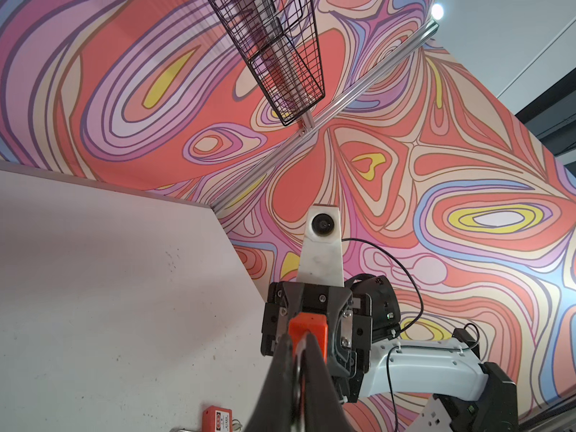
Is it the case that point (370,193) is closer to the camera than point (49,381)?

Nope.

Report the depth value at point (522,246).

The depth of point (522,246) is 664 mm.

Checking: how far is point (462,194) from my camera right now?

The z-distance from the camera to point (462,194) is 715 mm.

distance camera point (88,299)

The estimated depth of point (88,299) from the camera is 359 mm.

Distance of point (428,41) from the lens?

The range from the camera to point (428,41) is 784 mm.

Range to point (394,109)?

From the lens, point (394,109) is about 795 mm away.

How far off is point (49,381) from point (370,193)?

Measured in 3D, the distance from point (370,193) to point (49,381) is 781 mm.

Give an estimate of the distance between point (522,246) and point (428,41).

distance from point (522,246) to point (428,41) is roughly 669 mm

